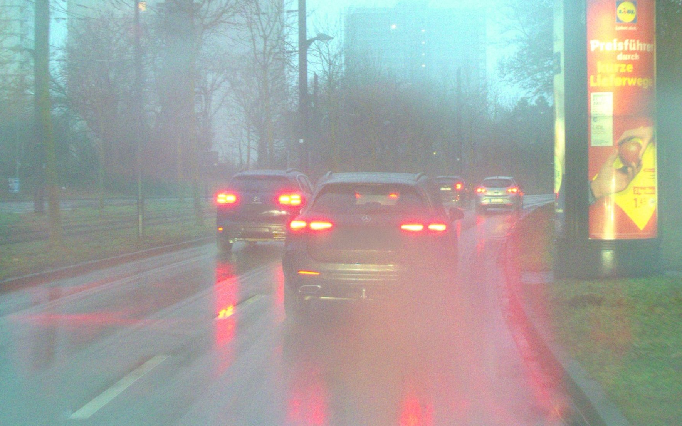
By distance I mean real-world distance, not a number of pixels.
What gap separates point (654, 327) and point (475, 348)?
173cm

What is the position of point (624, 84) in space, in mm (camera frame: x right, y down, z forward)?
(3855, -1737, 17965)

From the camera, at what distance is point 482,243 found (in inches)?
519

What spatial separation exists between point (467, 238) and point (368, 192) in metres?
1.09

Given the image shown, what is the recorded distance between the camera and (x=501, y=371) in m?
13.1

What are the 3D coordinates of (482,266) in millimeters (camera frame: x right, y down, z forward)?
(1406, 531, 13086)

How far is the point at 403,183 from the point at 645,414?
207 inches

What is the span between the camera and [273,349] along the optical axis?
42.8ft

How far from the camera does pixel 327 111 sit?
43.0 ft

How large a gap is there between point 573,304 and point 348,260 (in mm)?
2926

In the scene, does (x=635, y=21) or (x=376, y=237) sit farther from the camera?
(x=635, y=21)

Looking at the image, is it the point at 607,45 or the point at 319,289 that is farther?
the point at 607,45

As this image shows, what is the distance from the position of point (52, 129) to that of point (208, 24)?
1085cm

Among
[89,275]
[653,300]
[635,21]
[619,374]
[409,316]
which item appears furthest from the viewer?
[89,275]

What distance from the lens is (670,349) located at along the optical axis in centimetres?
1071

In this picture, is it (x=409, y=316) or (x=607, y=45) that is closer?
(x=409, y=316)

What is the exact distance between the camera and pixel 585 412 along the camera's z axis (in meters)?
9.21

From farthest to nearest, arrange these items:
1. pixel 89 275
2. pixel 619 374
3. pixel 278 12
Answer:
pixel 278 12 > pixel 89 275 > pixel 619 374

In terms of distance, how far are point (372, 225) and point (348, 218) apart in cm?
26

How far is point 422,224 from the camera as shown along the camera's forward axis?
43.1 feet

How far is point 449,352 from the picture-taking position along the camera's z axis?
42.9ft

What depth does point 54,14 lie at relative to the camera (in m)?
22.6

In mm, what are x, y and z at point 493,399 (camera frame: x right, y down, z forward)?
(1494, 1813, 12951)
